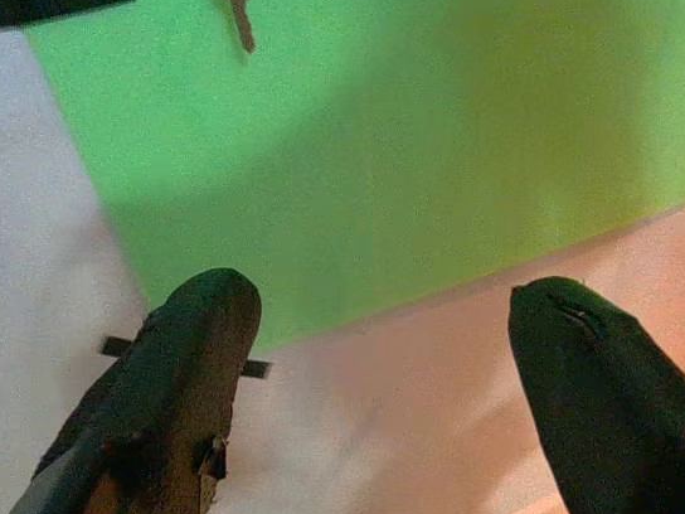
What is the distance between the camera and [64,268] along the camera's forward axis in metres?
0.309

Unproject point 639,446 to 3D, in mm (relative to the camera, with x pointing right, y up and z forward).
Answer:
(36, -23, 62)

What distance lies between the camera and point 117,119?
10.67 inches

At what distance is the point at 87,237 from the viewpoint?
30.3cm

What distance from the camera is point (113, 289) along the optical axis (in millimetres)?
329

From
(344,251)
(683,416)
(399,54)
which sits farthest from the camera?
(344,251)

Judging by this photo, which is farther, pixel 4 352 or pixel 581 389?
pixel 4 352

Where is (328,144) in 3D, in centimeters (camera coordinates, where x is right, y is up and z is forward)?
(-0.9, 7.1, 32.4)

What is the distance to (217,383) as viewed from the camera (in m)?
0.079

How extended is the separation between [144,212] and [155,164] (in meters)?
0.032

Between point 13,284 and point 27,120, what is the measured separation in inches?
4.09

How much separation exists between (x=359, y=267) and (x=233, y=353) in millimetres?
302

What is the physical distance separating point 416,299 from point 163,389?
0.378 m

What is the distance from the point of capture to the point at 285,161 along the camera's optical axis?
0.320m

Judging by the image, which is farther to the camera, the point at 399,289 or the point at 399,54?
the point at 399,289

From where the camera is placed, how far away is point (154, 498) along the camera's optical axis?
61mm

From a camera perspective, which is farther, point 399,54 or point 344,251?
point 344,251

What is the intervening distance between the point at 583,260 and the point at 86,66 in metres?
0.438

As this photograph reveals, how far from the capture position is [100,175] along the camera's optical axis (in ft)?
0.935

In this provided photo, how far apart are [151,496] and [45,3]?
0.252 meters

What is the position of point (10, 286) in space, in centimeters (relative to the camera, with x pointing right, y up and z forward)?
(-19.9, -1.8, 30.3)

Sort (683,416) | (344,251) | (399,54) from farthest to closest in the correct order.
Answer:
1. (344,251)
2. (399,54)
3. (683,416)

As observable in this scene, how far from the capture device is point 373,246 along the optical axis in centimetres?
38.3
